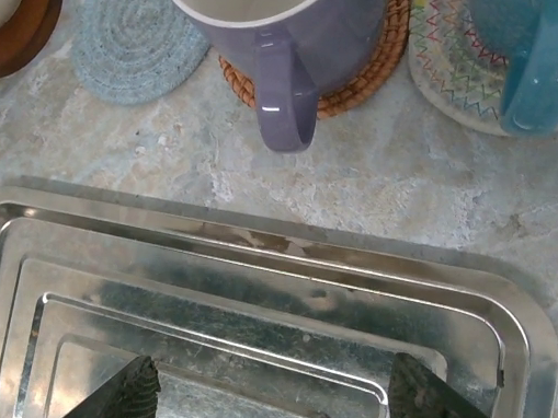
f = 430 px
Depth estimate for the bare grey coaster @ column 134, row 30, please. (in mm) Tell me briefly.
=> Somewhere near 268 mm.
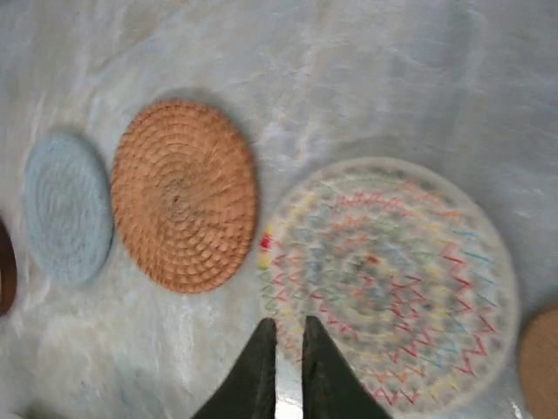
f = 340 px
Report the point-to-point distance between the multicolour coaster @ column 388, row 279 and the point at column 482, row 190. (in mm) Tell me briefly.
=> Around 48 mm.
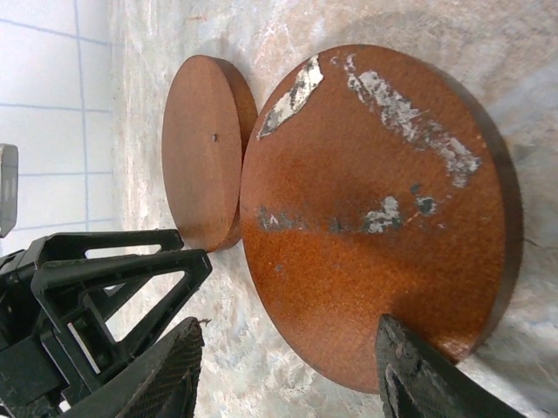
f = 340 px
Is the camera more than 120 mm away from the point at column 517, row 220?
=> no
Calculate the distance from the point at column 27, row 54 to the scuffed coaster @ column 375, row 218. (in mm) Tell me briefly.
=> Looks like 478 mm.
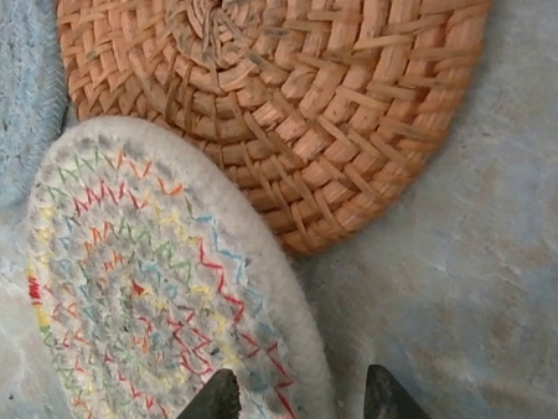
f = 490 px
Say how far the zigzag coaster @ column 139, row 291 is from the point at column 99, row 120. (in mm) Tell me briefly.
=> Looks like 41 mm.
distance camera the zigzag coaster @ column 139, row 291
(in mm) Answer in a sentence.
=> It's about 117 mm away.
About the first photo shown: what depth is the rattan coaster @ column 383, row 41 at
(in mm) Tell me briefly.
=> Roughly 225 mm from the viewpoint.
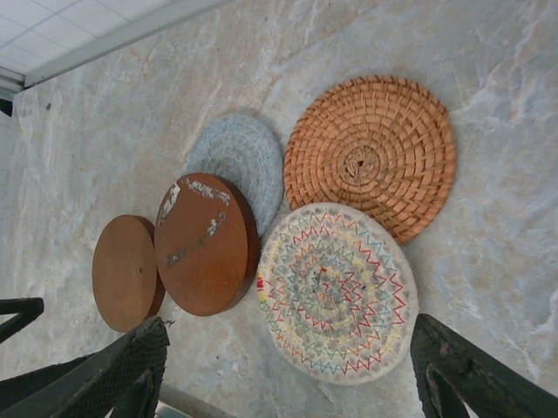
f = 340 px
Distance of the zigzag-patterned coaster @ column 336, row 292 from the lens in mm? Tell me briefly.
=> Estimated at 201 mm.
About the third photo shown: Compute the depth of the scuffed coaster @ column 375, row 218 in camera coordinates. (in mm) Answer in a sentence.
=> The depth is 96 mm.
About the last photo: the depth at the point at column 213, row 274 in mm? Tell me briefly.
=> 249 mm from the camera.
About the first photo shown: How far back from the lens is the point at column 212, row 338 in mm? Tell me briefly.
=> Somewhere near 234 mm.
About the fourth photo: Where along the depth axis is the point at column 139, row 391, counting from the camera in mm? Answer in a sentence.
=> It's about 129 mm away.
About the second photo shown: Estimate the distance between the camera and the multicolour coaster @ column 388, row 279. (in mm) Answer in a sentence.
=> The camera is 138 mm from the multicolour coaster @ column 388, row 279.
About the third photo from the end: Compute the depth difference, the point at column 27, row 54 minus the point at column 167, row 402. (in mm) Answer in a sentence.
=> It's 314 mm deeper.
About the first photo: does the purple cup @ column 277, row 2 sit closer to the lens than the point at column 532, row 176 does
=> no
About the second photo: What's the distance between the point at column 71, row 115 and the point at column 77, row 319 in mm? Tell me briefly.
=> Straight line: 148 mm.
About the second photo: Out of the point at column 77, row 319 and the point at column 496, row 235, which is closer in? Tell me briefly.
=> Going with the point at column 496, row 235.
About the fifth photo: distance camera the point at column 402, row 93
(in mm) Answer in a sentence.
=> I'd estimate 192 mm.
